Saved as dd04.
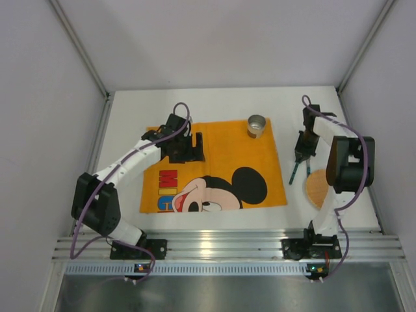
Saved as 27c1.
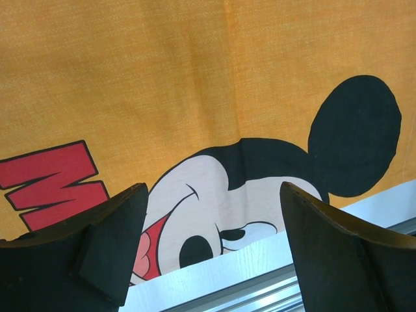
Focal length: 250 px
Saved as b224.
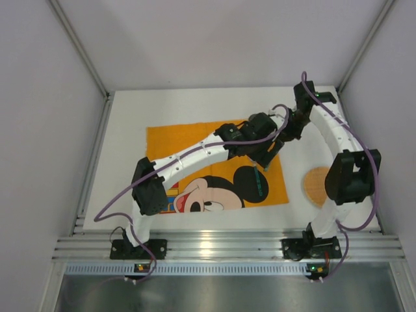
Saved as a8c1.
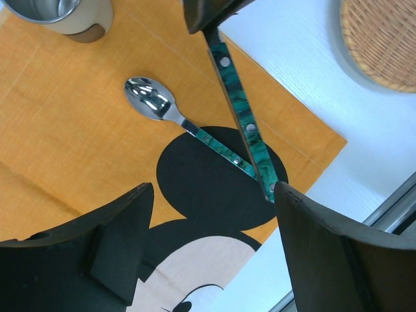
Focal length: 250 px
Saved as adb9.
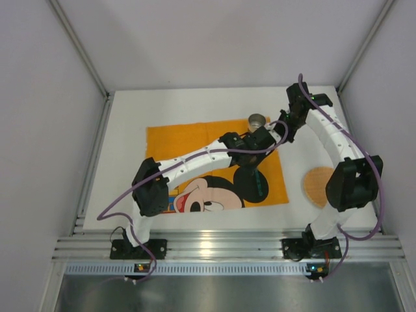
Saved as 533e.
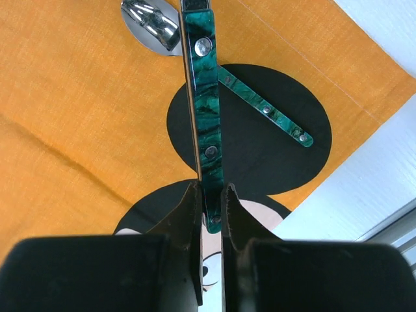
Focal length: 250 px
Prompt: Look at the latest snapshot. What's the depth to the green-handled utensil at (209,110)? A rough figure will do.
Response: 11 cm

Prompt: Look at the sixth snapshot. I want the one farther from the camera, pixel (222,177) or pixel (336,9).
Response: pixel (336,9)

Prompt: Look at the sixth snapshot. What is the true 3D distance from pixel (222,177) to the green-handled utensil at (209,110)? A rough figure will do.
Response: 3 cm

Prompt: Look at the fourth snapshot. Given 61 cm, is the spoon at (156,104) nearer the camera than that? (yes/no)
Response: yes

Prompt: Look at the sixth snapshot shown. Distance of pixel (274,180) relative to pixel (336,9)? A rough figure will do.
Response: 17 cm

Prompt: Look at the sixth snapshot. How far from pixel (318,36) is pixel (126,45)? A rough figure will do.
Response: 18 cm

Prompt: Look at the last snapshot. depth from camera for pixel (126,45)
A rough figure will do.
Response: 24 cm

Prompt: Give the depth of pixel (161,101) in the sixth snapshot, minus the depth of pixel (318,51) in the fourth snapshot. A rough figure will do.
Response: -4 cm

